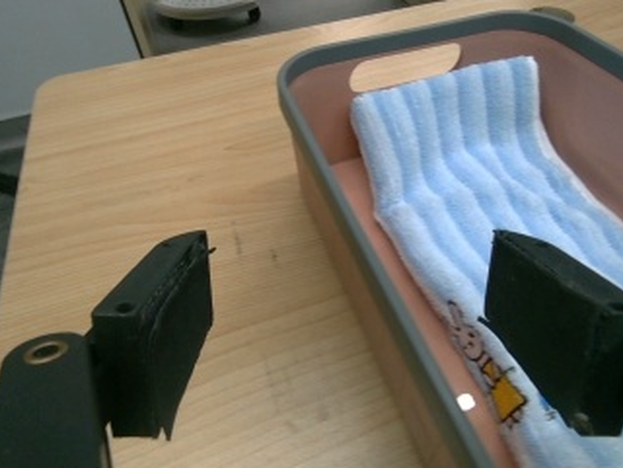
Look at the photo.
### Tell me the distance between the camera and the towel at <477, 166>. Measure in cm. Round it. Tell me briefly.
Depth: 27 cm.

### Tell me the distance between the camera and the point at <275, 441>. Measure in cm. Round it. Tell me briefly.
Depth: 20 cm.

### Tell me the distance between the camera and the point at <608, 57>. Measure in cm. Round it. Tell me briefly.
Depth: 25 cm.

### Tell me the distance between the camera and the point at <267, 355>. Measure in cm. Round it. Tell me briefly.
Depth: 23 cm.

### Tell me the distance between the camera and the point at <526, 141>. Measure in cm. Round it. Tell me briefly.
Depth: 29 cm.

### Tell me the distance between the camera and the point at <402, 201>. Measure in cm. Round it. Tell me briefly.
Depth: 26 cm.

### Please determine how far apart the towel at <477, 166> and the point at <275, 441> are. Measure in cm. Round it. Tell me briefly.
That's roughly 20 cm.

